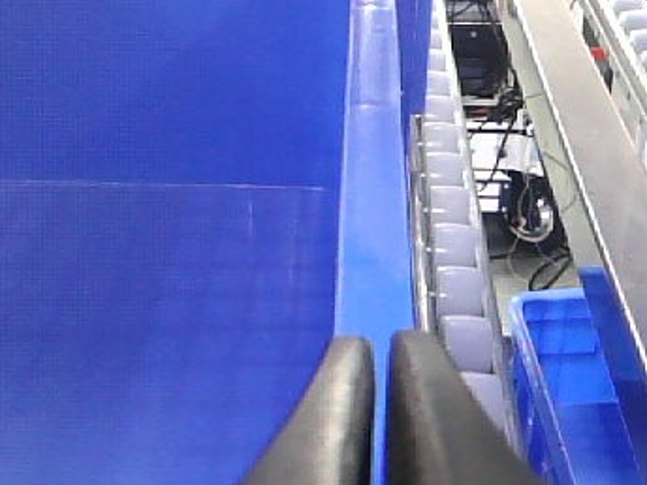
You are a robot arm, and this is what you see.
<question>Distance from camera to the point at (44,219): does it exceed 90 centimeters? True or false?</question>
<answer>False</answer>
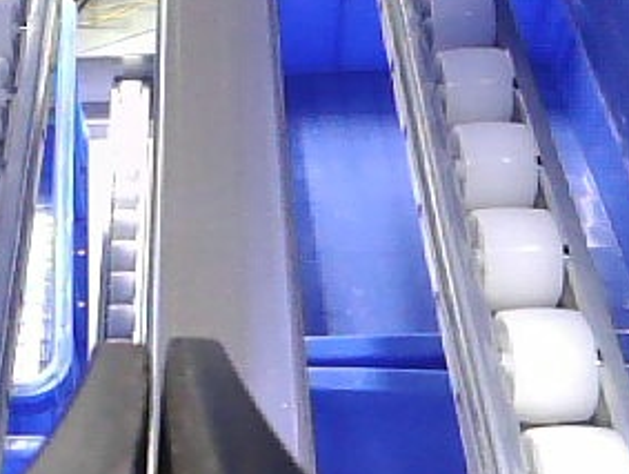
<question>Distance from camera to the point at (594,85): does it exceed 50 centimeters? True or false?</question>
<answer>False</answer>
